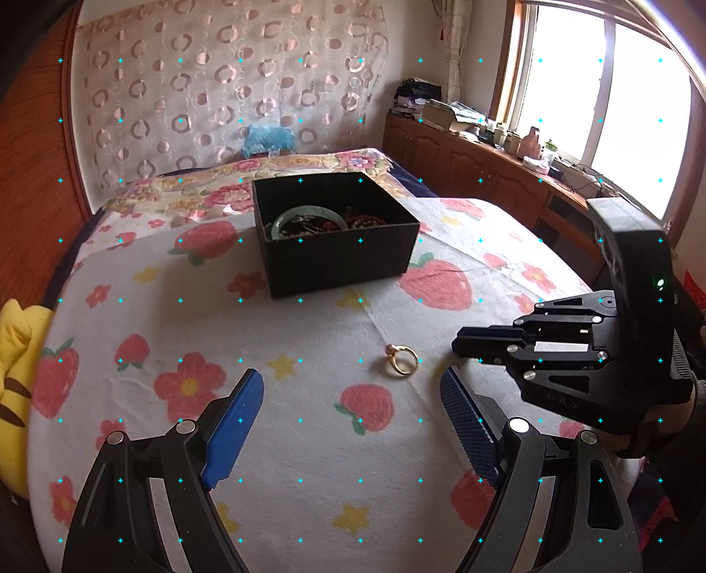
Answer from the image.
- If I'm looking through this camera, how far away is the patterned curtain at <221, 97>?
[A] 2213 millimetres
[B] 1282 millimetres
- [B]
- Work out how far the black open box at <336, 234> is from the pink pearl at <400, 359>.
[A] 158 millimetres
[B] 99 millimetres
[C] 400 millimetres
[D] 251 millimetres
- [B]
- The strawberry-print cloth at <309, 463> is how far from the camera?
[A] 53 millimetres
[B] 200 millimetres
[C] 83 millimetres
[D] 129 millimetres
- [D]
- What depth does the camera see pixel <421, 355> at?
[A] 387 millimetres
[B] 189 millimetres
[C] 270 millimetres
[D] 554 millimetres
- [B]
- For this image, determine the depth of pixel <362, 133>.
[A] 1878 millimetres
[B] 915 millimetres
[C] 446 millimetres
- [A]
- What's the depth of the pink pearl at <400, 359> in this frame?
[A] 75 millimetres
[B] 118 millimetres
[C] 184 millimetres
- [C]
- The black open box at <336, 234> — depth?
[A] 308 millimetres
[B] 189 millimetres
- [B]
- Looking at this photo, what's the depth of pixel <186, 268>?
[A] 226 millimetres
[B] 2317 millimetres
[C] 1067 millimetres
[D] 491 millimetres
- [A]
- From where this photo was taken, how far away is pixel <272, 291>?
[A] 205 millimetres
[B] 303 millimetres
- [A]
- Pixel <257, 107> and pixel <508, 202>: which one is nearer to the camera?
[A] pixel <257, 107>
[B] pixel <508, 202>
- [B]
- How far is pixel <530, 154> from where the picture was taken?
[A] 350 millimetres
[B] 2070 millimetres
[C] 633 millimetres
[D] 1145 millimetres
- [D]
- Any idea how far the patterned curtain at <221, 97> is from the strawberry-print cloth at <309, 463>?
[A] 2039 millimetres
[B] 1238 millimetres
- [A]
